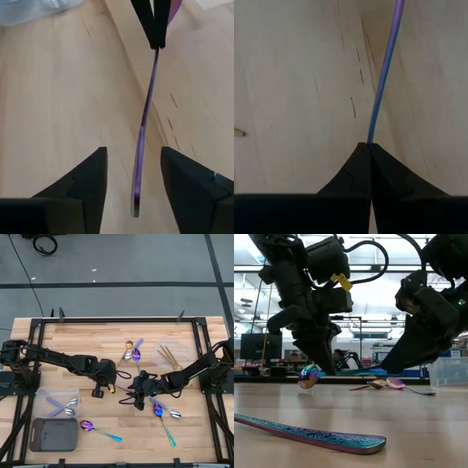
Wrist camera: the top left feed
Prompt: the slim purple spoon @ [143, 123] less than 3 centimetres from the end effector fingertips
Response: no

